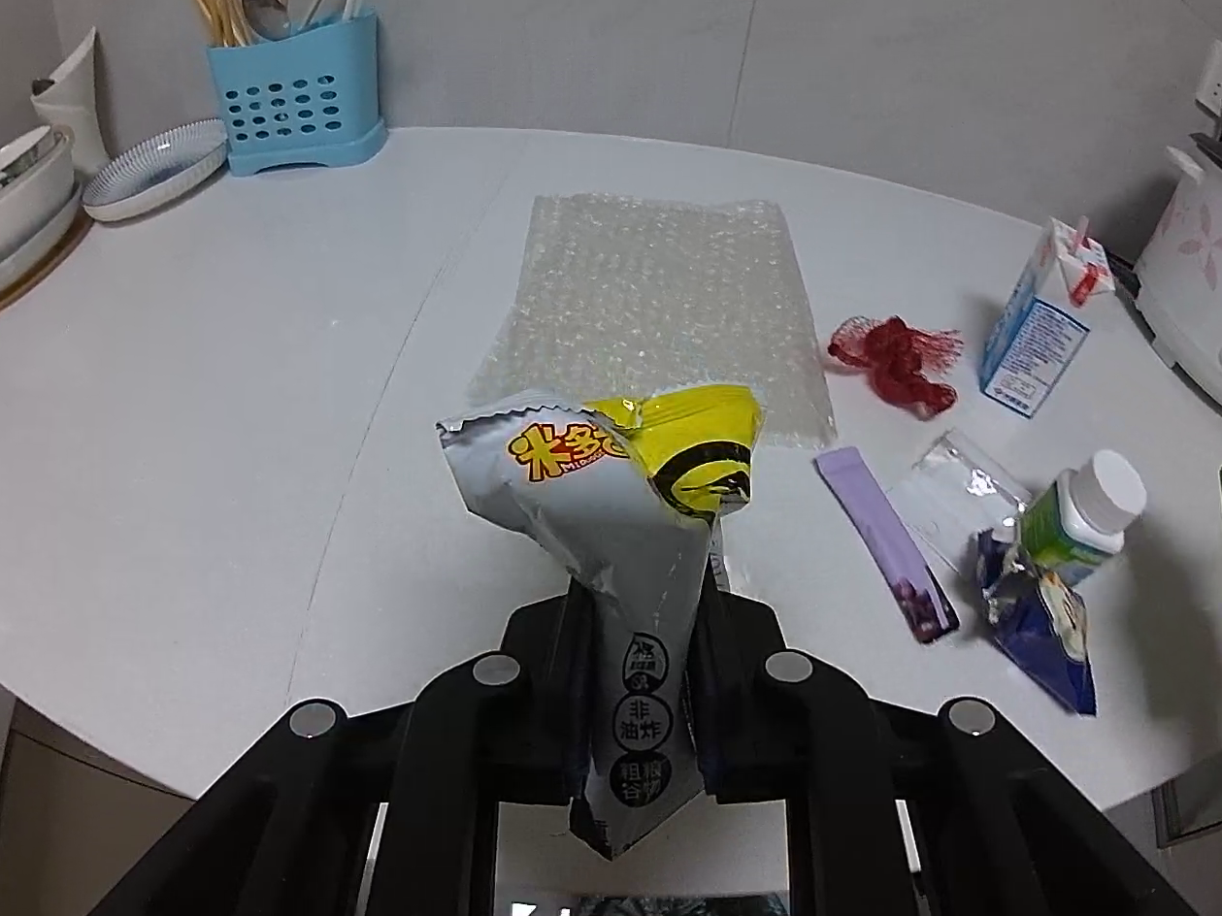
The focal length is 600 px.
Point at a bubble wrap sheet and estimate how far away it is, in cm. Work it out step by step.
Pixel: (654, 305)
Edge pixels: (516, 291), (814, 329)
Size in pixels = √((814 − 516)² + (329 − 291)²) = 300 px
True size ≈ 17.9 cm
Depth = focal length × true size / size in pixels = 600 × 17.9 / 300 = 35.8 cm
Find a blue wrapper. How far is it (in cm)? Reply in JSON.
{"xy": [1042, 625], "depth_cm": 18.8}
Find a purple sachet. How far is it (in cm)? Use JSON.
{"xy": [887, 547], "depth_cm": 24.5}
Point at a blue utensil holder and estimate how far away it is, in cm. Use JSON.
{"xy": [295, 101], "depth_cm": 38.9}
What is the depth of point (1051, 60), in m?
0.389
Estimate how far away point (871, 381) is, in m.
0.320
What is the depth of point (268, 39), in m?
0.339
